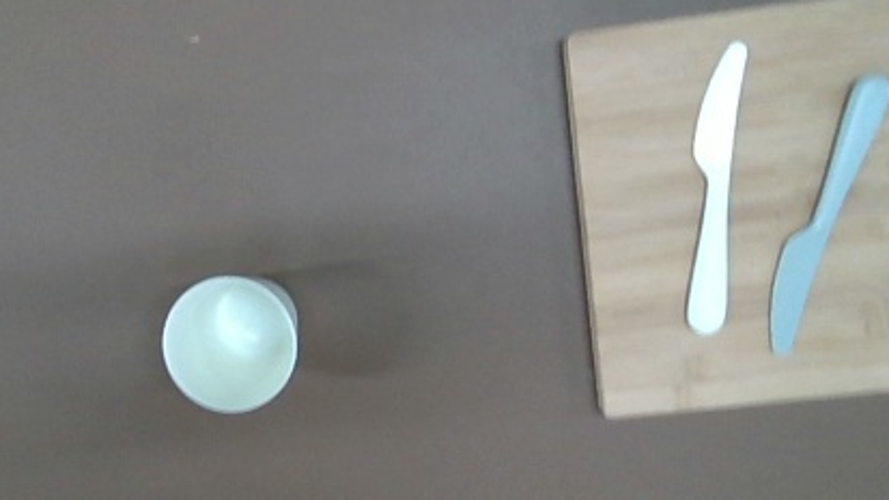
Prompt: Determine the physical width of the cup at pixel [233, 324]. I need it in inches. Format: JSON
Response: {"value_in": 3.3}

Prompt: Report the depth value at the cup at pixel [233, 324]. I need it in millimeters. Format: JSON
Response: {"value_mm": 529}

